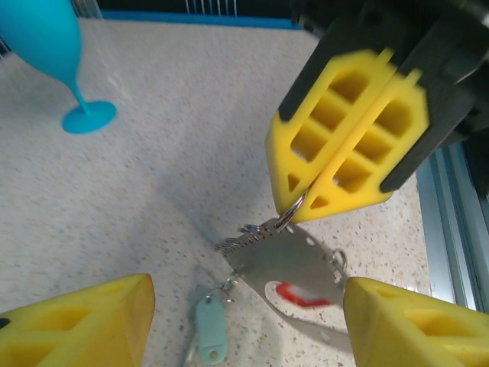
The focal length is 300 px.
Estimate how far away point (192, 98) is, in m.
0.432
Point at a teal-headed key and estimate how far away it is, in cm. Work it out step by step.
Pixel: (208, 329)
Endpoints: (195, 331), (225, 329)
Size in the image = √((225 - 195)² + (331 - 329)²) = 30 px
Actual size ≈ 2.3 cm
Depth = focal length × actual size / size in the image = 300 × 2.3 / 30 = 23.0 cm
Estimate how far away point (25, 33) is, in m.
0.293
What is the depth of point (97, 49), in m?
0.554
